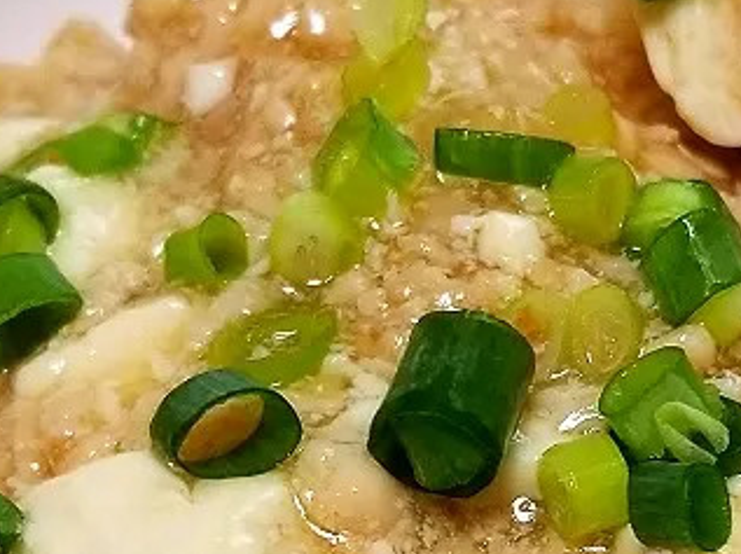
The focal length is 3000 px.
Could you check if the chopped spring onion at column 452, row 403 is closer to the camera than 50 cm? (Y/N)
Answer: Y
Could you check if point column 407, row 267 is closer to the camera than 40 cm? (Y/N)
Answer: Y
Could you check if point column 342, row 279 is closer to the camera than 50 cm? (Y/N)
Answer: Y
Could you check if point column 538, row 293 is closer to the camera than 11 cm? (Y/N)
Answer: N
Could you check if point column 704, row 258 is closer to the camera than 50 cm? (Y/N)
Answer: Y
